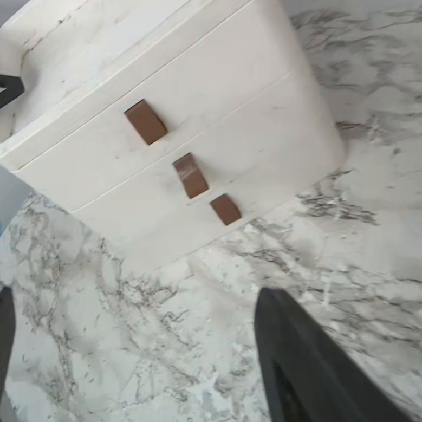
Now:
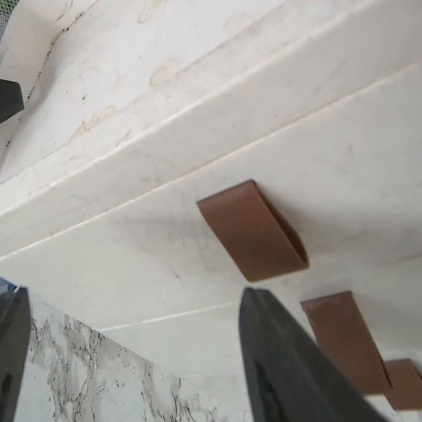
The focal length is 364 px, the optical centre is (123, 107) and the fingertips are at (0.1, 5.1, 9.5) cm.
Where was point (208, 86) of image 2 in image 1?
[125, 62]
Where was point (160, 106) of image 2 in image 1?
[107, 73]
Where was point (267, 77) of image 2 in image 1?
[147, 55]
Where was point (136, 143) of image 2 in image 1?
[100, 87]
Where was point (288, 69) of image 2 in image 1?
[154, 51]
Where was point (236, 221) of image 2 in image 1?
[140, 118]
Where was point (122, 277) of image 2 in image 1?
[87, 165]
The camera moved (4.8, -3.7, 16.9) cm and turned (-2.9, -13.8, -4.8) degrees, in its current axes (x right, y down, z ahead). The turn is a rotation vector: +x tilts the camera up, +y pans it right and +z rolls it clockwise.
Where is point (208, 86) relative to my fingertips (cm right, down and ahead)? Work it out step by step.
In image 1: (125, 62)
Lens distortion: small, but non-square pixels can throw off triangulation
Depth ~ 9.3 cm
Right of the camera = (x - centre x) * depth / focal length = (208 - 123) * 9.3 / 364 = 2.2 cm
Down from the camera = (y - centre y) * depth / focal length = (86 - 107) * 9.3 / 364 = -0.5 cm
From the fingertips = (right, down, depth) - fingertips = (2.2, -0.5, 9.3) - (0.1, 5.1, 9.5) = (2.1, -5.6, -0.2) cm
Between the fingers? no
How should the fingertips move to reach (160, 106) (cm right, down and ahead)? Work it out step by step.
In image 1: (107, 73)
Lens distortion: small, but non-square pixels can throw off triangulation
Depth ~ 10.5 cm
Right of the camera = (x - centre x) * depth / focal length = (160 - 123) * 10.5 / 364 = 1.1 cm
Down from the camera = (y - centre y) * depth / focal length = (106 - 107) * 10.5 / 364 = 0.0 cm
From the fingertips = (right, down, depth) - fingertips = (1.1, 0.0, 10.5) - (0.1, 5.1, 9.5) = (1.0, -5.1, 1.0) cm
Between the fingers? no
